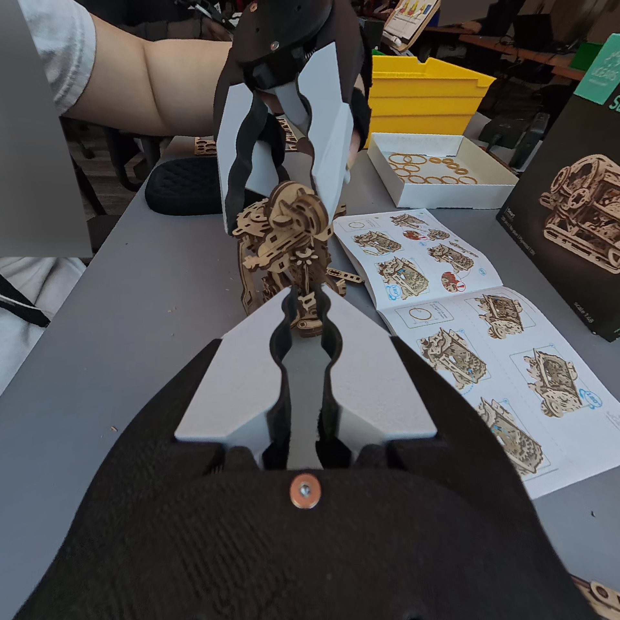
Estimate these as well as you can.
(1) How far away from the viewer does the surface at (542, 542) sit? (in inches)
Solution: 1.8 inches
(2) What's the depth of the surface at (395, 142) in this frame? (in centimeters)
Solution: 45.6 centimeters
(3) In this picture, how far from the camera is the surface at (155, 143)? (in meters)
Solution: 0.886 meters
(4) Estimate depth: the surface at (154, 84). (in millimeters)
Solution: 314 millimeters
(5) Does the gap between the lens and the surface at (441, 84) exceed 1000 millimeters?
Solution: no
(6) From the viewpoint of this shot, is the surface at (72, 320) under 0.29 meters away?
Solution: yes
